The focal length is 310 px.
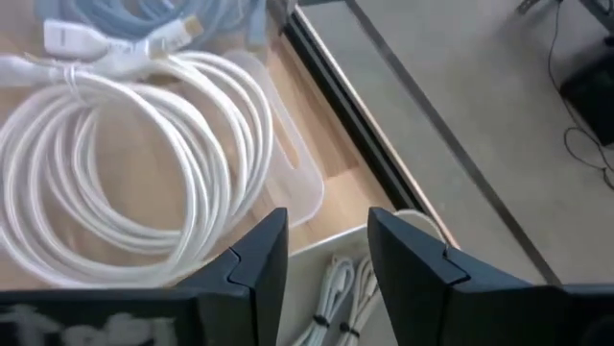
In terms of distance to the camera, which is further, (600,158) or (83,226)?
(600,158)

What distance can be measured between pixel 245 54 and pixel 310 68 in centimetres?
12.3

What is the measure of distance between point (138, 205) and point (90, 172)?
0.05 m

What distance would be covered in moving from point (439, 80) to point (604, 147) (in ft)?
3.85

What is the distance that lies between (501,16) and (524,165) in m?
1.24

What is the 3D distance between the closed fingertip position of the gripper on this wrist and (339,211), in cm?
18.4

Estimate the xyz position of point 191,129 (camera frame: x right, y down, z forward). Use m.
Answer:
(-0.072, -0.026, 0.195)

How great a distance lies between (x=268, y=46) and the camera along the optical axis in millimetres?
330

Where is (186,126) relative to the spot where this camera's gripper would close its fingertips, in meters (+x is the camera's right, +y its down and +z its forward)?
(-0.085, -0.046, 0.084)

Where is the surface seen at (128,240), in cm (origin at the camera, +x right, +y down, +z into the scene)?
(-12.4, 4.8, 21.6)

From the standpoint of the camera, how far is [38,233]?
0.19m

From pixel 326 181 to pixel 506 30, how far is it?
253.8 cm

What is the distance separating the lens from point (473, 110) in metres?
1.74

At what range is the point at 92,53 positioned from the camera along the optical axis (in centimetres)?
19.3

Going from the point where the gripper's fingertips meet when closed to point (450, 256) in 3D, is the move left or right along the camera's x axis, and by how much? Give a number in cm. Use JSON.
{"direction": "right", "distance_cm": 2.3}

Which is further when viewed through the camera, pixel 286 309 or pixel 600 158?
pixel 600 158

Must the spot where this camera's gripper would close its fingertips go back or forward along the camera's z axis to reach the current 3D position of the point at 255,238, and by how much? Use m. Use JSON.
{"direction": "back", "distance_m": 0.028}

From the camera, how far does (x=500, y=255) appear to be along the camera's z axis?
139.4cm

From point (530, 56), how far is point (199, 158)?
2619mm

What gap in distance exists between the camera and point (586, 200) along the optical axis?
1695 millimetres

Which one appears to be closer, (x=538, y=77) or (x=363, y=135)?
(x=363, y=135)

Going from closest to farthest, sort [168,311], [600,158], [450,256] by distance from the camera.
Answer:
[168,311] < [450,256] < [600,158]

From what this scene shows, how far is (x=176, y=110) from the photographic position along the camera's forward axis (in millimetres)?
189

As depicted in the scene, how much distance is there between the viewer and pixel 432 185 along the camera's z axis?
4.736ft

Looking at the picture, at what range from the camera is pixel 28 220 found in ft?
0.63

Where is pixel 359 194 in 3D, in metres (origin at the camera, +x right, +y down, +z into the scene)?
(0.052, 0.023, 0.305)

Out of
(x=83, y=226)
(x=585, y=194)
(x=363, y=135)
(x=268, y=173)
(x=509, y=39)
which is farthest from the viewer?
(x=509, y=39)
